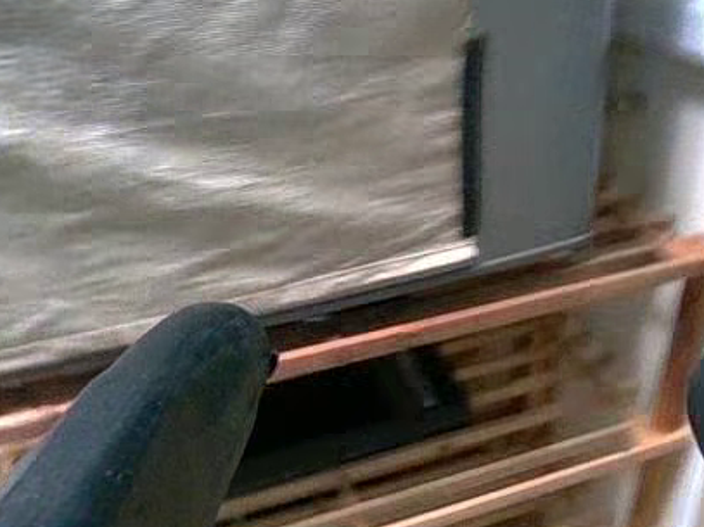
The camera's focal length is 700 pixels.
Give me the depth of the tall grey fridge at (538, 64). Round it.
16 in
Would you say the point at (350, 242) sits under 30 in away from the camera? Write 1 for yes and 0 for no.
1
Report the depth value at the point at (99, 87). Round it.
13 in
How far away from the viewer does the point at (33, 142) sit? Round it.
14 in
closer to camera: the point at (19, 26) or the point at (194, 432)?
The point at (194, 432)
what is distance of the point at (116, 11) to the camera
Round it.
13 in
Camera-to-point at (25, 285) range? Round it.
15 in
